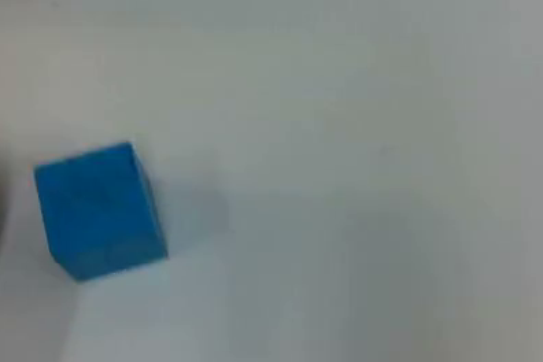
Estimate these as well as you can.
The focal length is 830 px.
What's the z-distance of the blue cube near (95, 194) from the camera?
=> 39.4 cm
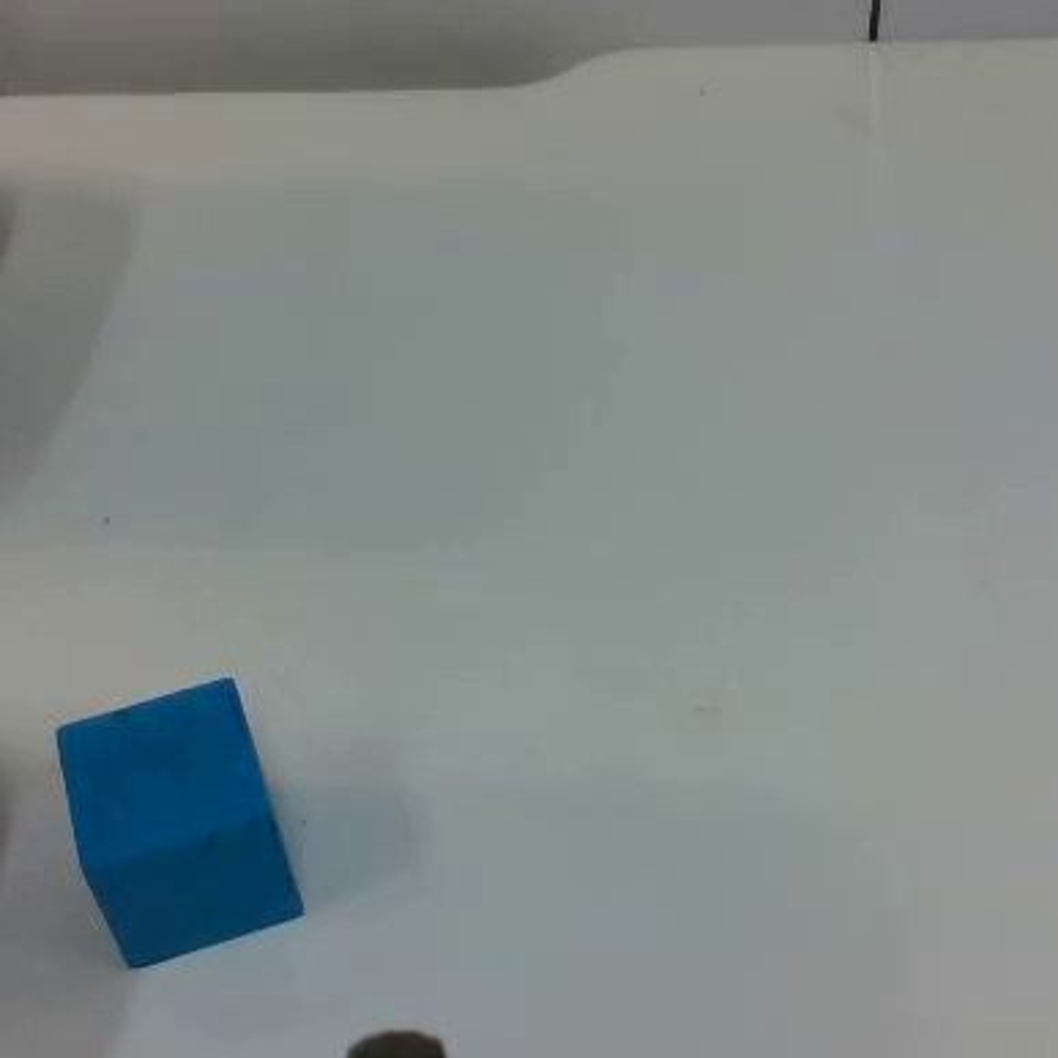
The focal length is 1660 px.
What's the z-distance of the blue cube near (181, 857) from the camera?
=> 41.8 cm
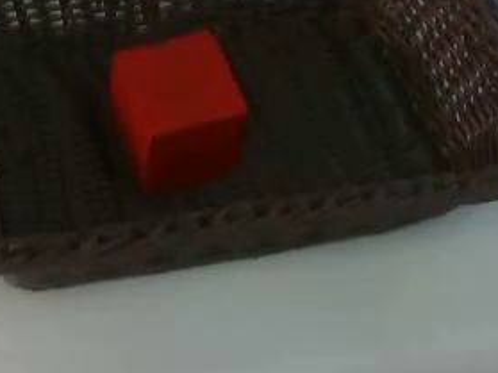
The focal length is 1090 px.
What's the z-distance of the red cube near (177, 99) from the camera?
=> 48.6 cm
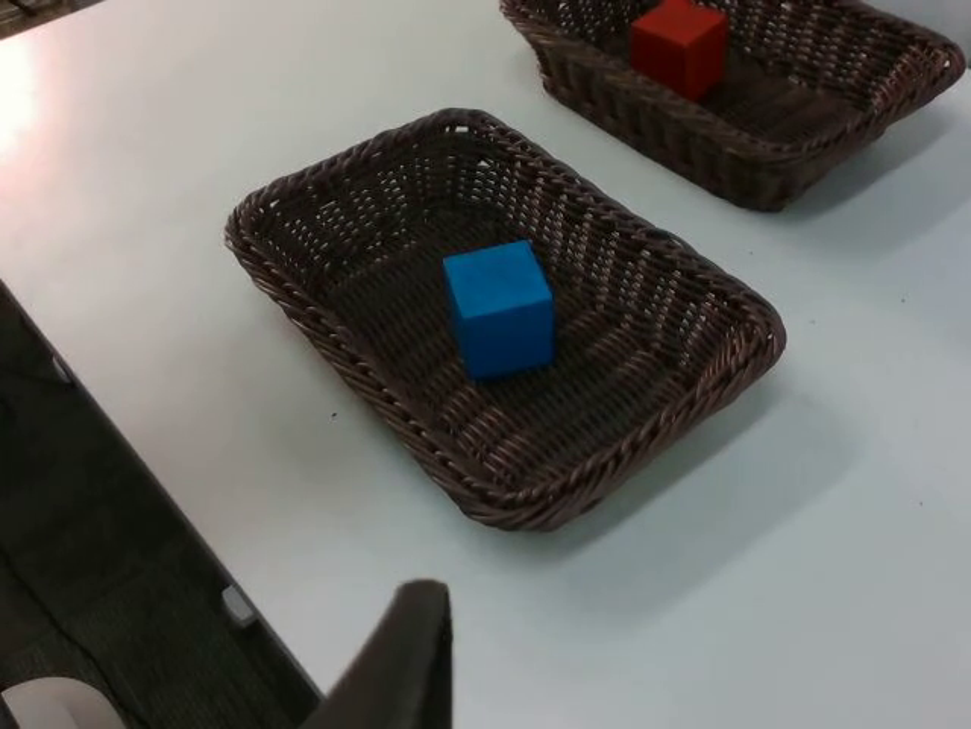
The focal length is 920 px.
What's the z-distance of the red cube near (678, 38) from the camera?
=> 63.7 cm
